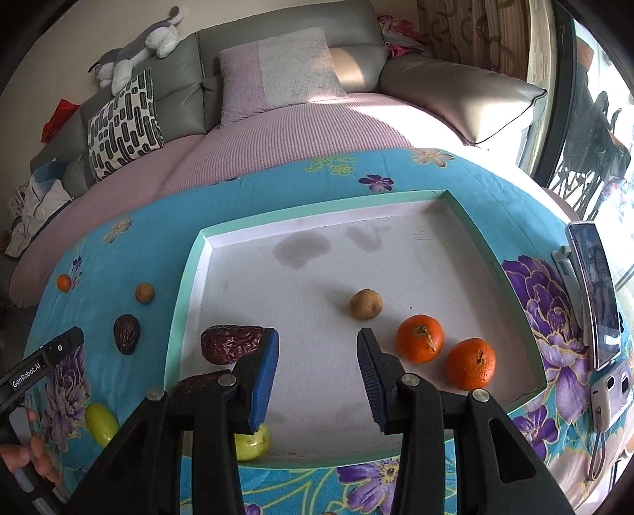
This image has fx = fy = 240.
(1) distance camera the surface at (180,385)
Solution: 0.152 meters
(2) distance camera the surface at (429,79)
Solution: 0.481 meters
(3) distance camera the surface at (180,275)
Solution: 0.266 meters
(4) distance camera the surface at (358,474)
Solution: 0.125 meters
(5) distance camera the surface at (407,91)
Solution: 0.571 meters
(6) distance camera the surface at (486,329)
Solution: 0.170 meters
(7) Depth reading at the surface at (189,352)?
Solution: 0.194 meters
